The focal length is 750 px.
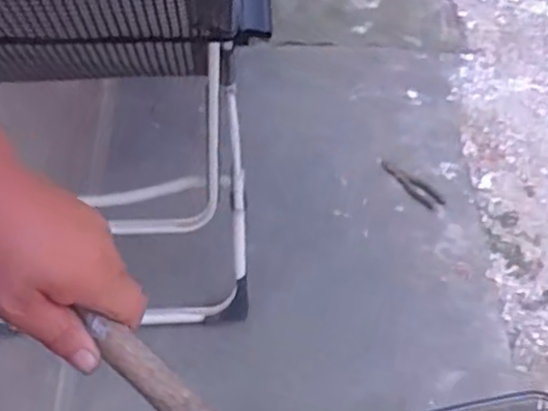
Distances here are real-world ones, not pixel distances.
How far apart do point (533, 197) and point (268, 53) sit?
0.706m

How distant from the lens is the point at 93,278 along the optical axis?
0.416 metres

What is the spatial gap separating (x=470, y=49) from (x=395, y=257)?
663 millimetres

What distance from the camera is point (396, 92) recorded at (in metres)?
1.770

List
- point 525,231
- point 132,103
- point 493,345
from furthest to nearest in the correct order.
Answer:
1. point 132,103
2. point 525,231
3. point 493,345

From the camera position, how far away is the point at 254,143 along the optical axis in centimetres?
162.8

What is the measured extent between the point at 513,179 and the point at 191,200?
74.7cm

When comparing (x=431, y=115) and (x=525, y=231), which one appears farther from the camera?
(x=431, y=115)

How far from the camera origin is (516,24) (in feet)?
6.401

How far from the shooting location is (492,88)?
181.4 cm

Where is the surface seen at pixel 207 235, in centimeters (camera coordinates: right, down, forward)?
(-11.6, 5.3, 131.5)

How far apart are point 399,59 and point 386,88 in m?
0.110

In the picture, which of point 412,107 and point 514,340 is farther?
point 412,107

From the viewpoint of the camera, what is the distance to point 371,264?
149.6 cm

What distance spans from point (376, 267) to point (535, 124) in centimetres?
56.2

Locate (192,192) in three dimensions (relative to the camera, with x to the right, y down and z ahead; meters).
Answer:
(-0.139, -0.022, 1.284)

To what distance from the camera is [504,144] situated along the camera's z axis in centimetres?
170.0

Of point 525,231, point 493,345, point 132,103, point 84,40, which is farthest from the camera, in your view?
point 132,103

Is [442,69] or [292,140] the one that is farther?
[442,69]

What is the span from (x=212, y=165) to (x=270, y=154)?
0.353m

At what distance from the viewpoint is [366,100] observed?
1766mm

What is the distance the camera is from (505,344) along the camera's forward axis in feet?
4.539

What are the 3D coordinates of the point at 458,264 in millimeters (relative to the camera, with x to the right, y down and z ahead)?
(366, 118, 1492)
